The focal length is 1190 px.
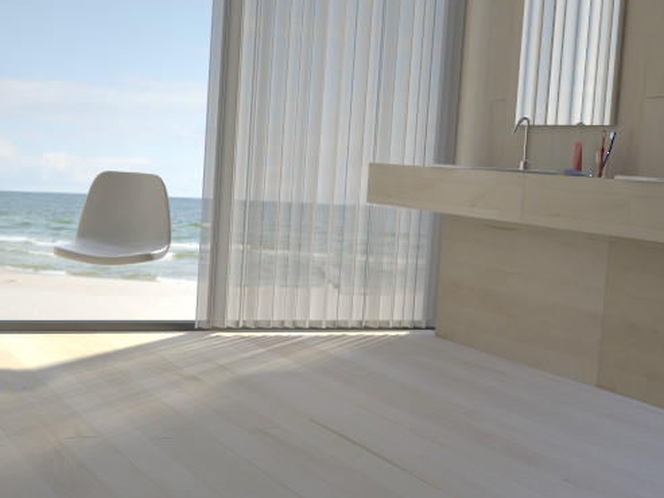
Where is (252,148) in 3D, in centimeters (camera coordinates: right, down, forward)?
(-34, -43, 513)

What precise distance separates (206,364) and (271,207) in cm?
99

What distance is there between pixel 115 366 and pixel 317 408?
88cm

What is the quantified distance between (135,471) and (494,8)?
318 cm

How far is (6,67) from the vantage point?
14618 millimetres

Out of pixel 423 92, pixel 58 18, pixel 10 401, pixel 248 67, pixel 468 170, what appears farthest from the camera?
pixel 58 18

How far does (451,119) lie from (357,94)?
1.57ft

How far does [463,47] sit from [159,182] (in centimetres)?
170

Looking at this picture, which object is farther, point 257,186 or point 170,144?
point 170,144

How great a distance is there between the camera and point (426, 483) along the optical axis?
2899 millimetres

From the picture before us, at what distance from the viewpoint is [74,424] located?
331 centimetres

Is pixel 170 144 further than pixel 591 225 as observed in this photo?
Yes

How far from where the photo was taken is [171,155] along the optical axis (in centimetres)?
1520

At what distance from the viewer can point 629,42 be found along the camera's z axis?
4.48 meters

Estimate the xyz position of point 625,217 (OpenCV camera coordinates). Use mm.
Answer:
(907, -98, 3646)

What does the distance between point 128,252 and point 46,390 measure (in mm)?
910

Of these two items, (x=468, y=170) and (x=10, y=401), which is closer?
(x=10, y=401)

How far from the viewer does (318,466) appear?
3.01 m

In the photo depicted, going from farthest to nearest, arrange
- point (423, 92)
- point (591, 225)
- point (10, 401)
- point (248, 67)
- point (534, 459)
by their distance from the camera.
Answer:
point (423, 92) > point (248, 67) > point (591, 225) > point (10, 401) > point (534, 459)

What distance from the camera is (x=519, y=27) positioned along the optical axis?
5.15 metres

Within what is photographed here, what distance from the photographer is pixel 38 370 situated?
406 cm

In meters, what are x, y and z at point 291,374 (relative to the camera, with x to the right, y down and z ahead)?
(-0.14, 0.45, 4.27)

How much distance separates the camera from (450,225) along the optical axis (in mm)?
5363
